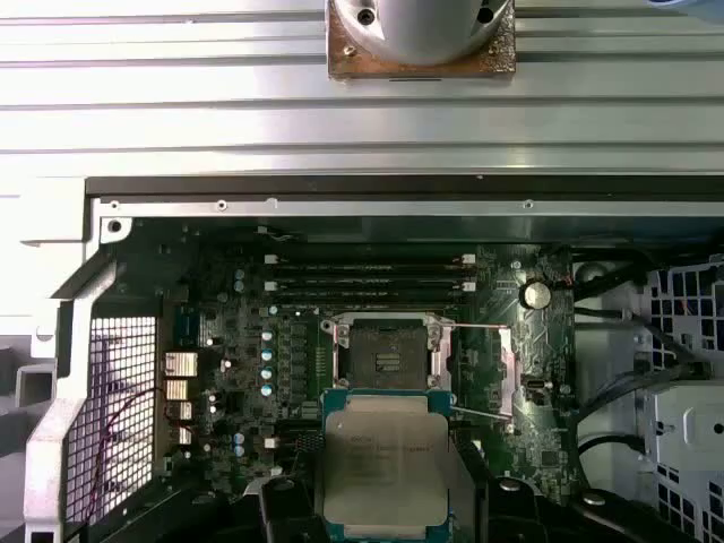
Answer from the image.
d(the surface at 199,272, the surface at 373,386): 16.1cm
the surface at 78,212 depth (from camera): 20.4cm
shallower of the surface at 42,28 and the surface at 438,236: the surface at 438,236
